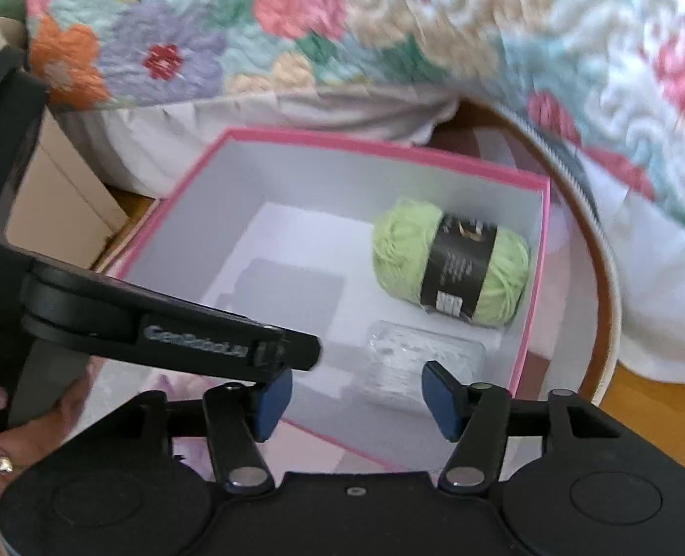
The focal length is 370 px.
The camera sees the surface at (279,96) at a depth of 13.1 in.
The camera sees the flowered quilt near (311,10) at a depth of 9.9 in.
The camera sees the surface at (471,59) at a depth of 7.7 in.
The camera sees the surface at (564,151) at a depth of 7.8 in.
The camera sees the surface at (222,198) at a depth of 13.1 in.
